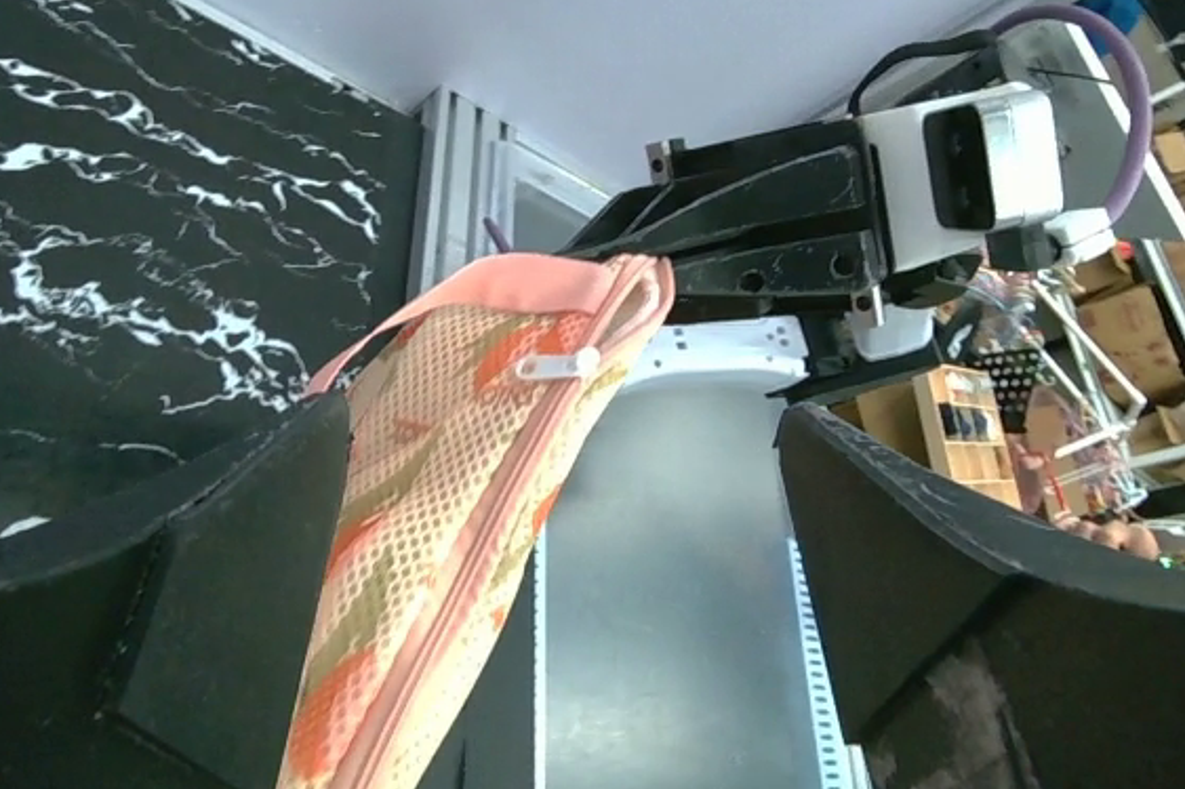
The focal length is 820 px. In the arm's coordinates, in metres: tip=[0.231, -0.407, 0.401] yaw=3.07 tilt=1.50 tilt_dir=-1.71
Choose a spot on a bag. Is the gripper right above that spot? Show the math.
Bag: at (438, 535)
Going straight down, the gripper lands at: (38, 690)
Offset right in the picture ≈ 0.026 m
Offset up in the picture ≈ 0.005 m
Picture right, in the arm's axes = (cos(yaw), sin(yaw)) = (cos(3.07), sin(3.07)) = (-0.997, 0.072)
Picture up, in the arm's axes = (-sin(yaw), cos(yaw)) = (-0.072, -0.997)
Move = offset right × picture right + offset up × picture up = 0.026 × (-0.997, 0.072) + 0.005 × (-0.072, -0.997) = (-0.026, -0.003) m
New position = tip + move = (0.231, -0.407) + (-0.026, -0.003) = (0.205, -0.410) m
Length of the move = √((-0.026)² + (-0.003)²) = 0.026 m
Lined up (within 0.02 m)? 0.026 ≥ 0.02, so no
